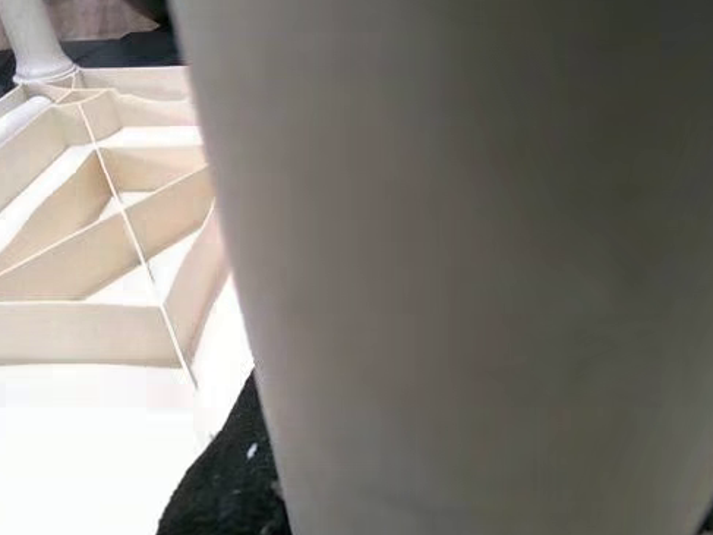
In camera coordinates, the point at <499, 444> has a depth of 0.051 m.
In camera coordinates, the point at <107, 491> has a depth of 0.206 m.
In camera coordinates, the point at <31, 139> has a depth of 0.399 m.
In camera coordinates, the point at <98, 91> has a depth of 0.437 m.
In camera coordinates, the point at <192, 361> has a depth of 0.246 m.
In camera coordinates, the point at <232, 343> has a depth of 0.250 m.
